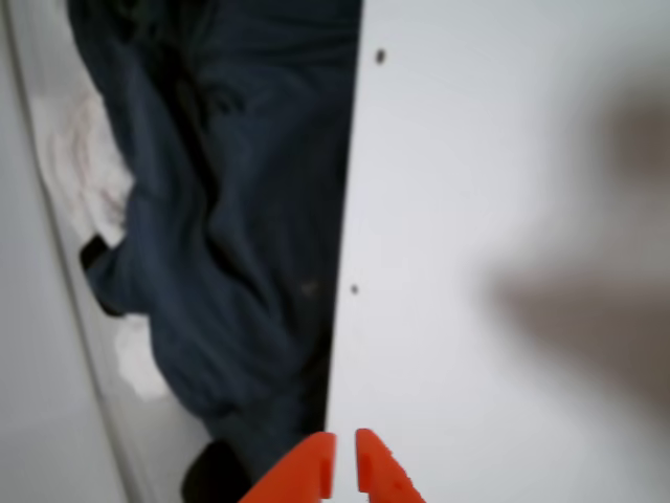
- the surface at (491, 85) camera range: 7.1 in
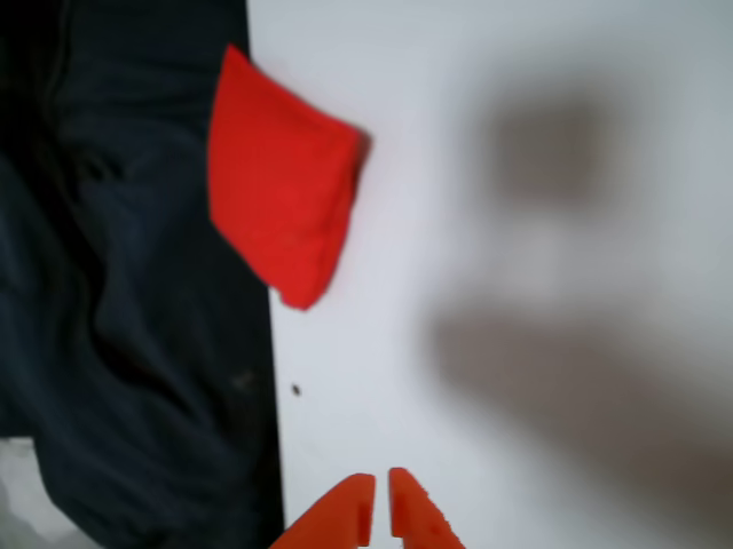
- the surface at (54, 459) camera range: 21.6 in
